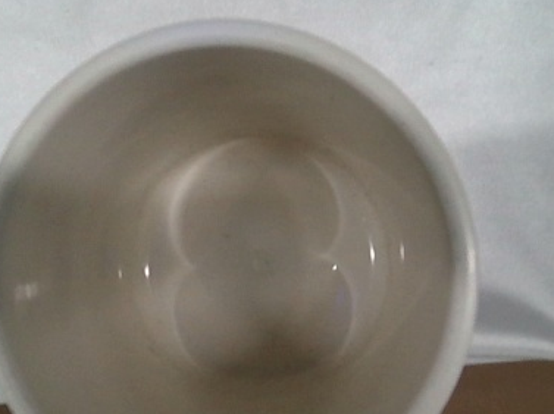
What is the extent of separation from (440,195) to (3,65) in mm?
257

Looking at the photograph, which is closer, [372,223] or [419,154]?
[419,154]

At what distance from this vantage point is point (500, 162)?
0.288 meters

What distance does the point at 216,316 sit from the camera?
18.8cm

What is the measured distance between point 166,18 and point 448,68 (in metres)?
0.142

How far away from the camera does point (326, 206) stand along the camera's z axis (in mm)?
184

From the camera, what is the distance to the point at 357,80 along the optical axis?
4.30 inches

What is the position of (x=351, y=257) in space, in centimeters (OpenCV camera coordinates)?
(2.4, 1.7, 18.4)

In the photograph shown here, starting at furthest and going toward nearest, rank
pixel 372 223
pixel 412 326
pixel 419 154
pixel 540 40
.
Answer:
pixel 540 40 → pixel 372 223 → pixel 412 326 → pixel 419 154

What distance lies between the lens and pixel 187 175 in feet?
0.607

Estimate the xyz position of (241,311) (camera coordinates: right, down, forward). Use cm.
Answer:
(-1.2, 3.5, 18.8)

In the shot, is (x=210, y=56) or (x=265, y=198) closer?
(x=210, y=56)

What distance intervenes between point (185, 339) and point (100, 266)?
0.042 meters

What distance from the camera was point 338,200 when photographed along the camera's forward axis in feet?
0.598

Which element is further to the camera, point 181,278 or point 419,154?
point 181,278

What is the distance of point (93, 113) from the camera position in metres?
0.120

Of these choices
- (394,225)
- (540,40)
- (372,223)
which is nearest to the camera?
(394,225)

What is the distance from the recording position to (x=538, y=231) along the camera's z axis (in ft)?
0.938

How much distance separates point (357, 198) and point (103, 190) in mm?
77

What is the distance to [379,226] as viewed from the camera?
178mm

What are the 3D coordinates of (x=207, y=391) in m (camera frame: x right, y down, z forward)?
(-0.021, 0.057, 0.172)

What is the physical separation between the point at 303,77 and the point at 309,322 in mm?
94

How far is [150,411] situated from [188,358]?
4.5cm
